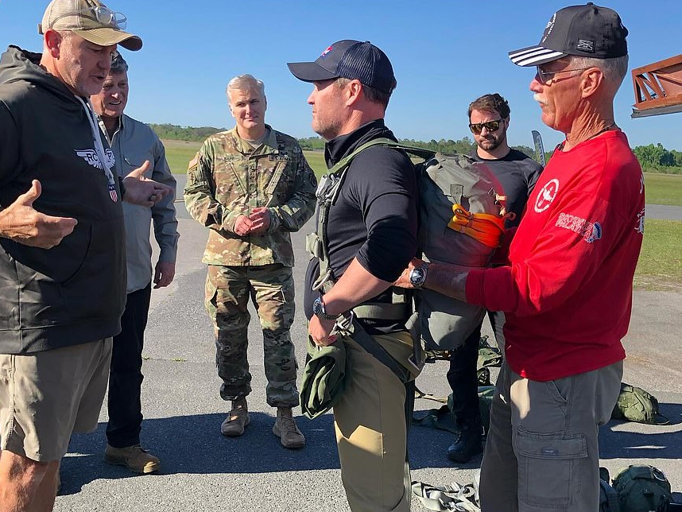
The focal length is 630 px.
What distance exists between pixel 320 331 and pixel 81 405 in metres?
1.23

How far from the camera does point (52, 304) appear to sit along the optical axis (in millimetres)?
2510

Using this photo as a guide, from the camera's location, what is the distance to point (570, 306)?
2239 millimetres

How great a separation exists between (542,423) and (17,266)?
2084 mm

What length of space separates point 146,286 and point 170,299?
168 inches

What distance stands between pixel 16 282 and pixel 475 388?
301 centimetres

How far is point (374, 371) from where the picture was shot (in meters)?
2.50

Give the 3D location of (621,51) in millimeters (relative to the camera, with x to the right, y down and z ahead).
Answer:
(999, -728, 2256)

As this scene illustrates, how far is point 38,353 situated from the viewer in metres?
2.50

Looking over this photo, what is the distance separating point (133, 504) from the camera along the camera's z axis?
353 centimetres

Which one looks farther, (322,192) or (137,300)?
(137,300)

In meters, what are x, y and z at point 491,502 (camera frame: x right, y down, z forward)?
(0.66, 1.07, 2.73)

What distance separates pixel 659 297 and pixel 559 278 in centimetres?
859

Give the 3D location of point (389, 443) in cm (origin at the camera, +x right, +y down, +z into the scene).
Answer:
(19, 74, 248)

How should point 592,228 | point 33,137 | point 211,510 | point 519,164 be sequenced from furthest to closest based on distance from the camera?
point 519,164
point 211,510
point 33,137
point 592,228

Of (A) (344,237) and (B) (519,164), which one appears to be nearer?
(A) (344,237)

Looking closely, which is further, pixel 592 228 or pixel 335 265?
pixel 335 265

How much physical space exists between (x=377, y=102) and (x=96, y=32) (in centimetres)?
122

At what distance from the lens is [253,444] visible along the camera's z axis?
14.3 ft

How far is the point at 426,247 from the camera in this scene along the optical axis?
2.46 meters

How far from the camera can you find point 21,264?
248 cm

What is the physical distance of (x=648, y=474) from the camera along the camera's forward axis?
3.44 metres

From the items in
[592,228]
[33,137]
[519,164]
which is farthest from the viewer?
[519,164]
